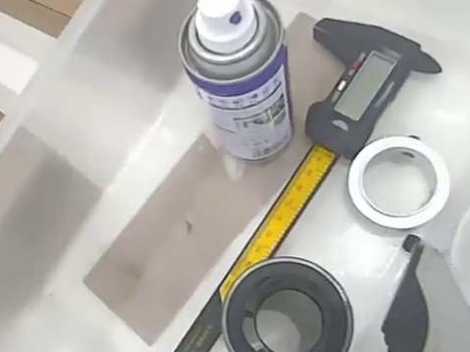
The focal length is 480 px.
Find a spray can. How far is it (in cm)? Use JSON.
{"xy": [231, 39], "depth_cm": 17.9}
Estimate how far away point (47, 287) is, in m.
0.296
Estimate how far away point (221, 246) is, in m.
0.271
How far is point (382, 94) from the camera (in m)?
0.250
